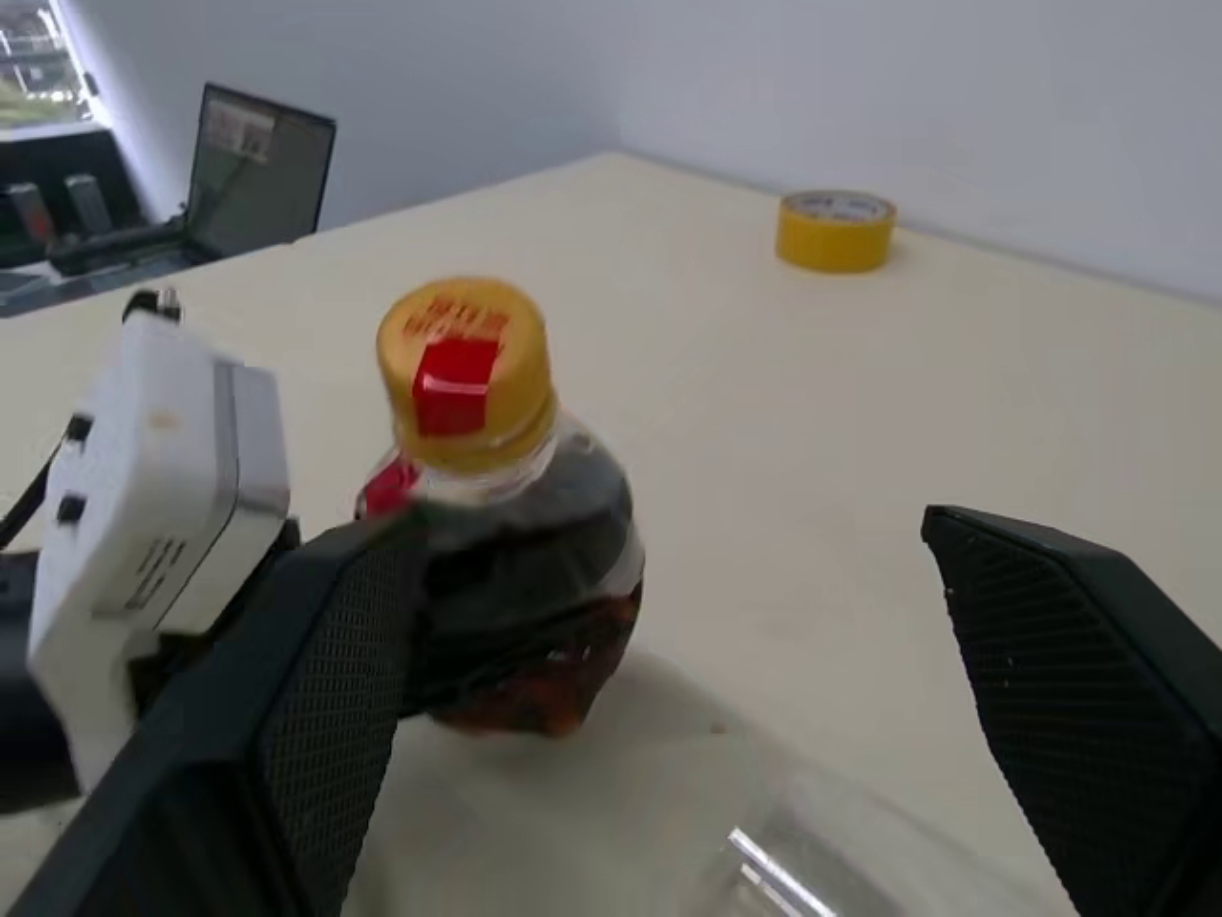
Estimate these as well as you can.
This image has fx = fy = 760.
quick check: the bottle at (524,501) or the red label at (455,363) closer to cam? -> The red label
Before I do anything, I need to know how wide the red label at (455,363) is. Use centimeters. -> 1.1 cm
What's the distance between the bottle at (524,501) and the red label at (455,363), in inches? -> 1.5 in
